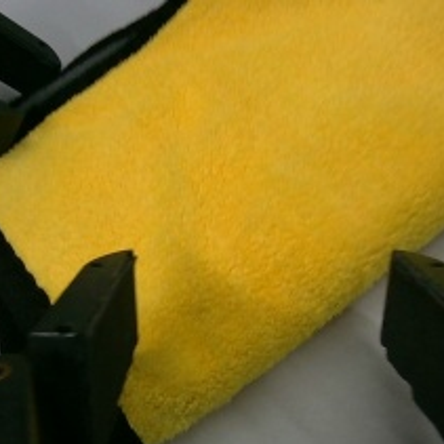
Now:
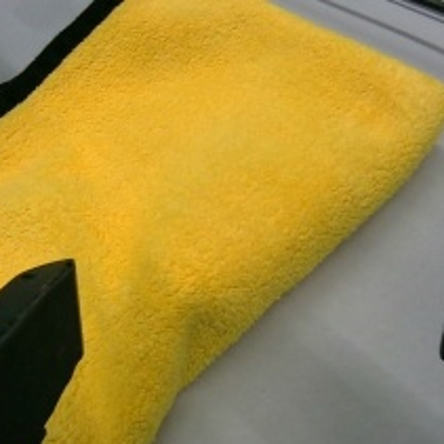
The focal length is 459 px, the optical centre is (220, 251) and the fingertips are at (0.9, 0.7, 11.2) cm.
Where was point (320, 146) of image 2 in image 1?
out of view
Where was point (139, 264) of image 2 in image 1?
[238, 222]
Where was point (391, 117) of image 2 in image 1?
out of view
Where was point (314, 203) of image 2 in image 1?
[434, 163]
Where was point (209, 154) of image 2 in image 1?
[319, 111]
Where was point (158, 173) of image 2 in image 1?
[263, 123]
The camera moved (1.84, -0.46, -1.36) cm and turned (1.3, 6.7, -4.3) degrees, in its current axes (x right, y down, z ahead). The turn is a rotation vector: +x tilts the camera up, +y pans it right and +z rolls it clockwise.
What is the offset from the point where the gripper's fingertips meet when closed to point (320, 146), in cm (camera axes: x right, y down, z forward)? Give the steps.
In image 1: out of view, so can't triangulate
Depth by eye ≈ 15.2 cm
Right of the camera = (x − centre x) × depth / focal length = (320 − 220) × 15.2 / 459 = 3.3 cm
Down from the camera = (y − centre y) × depth / focal length = (146 − 251) × 15.2 / 459 = -3.5 cm
Offset = (right, down, depth) − fingertips = (3.3, -3.5, 15.2) − (0.9, 0.7, 11.2) = (2.4, -4.2, 4.0) cm
Is that point where the fingertips would close? no
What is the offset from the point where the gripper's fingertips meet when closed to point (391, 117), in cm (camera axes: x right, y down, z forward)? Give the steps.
In image 1: out of view, so can't triangulate
Depth by eye ≈ 15.6 cm
Right of the camera = (x − centre x) × depth / focal length = (391 − 220) × 15.6 / 459 = 5.8 cm
Down from the camera = (y − centre y) × depth / focal length = (117 − 251) × 15.6 / 459 = -4.6 cm
Offset = (right, down, depth) − fingertips = (5.8, -4.6, 15.6) − (0.9, 0.7, 11.2) = (4.9, -5.3, 4.4) cm
Is that point where the fingertips would close? no
